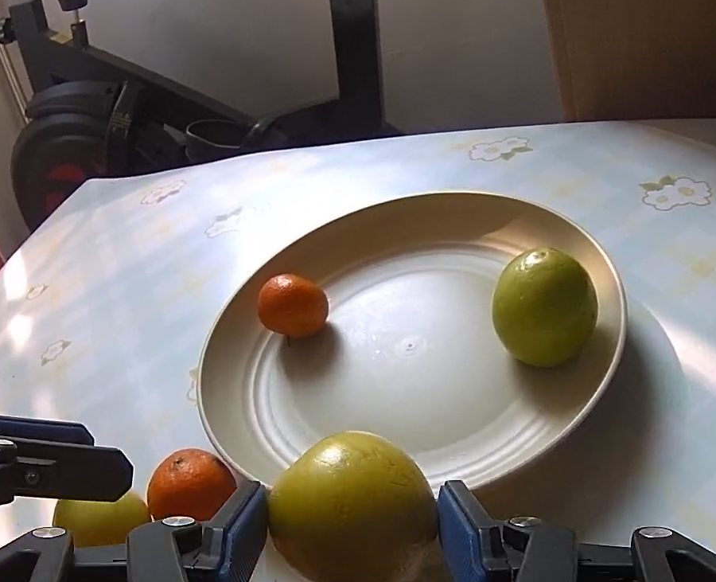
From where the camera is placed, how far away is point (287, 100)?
1163 mm

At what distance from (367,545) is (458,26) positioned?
992mm

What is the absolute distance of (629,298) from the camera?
0.257 metres

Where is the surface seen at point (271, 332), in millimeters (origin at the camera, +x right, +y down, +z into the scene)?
(-44, 21, 303)

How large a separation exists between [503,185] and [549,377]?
0.550 feet

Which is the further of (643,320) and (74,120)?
(74,120)

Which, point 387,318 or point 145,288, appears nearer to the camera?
point 387,318

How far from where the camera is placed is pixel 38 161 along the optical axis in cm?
102.4

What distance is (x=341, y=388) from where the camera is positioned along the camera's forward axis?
0.266 meters

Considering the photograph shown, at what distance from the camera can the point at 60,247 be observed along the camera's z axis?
518 mm

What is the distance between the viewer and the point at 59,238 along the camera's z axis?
53.7cm

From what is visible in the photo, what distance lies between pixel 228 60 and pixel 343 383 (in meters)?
1.041

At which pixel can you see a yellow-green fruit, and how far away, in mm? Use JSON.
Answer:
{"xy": [353, 517], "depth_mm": 117}

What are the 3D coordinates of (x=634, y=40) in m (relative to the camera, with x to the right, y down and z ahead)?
(0.206, -0.192, 0.383)

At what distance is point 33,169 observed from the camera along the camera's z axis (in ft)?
3.461

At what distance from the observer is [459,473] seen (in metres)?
0.211

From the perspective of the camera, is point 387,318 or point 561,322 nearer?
point 561,322

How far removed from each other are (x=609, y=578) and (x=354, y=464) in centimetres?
6.0

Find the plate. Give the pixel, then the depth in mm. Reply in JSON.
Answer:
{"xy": [564, 429], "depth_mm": 188}
